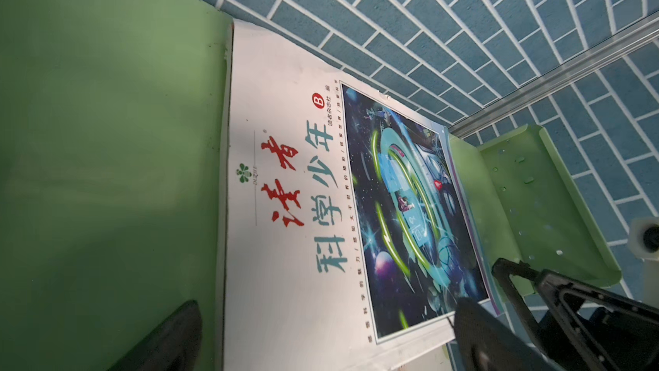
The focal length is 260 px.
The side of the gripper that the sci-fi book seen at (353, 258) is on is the right.
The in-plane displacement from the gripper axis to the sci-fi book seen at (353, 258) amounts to 1.6 cm to the right and 2.7 cm down.
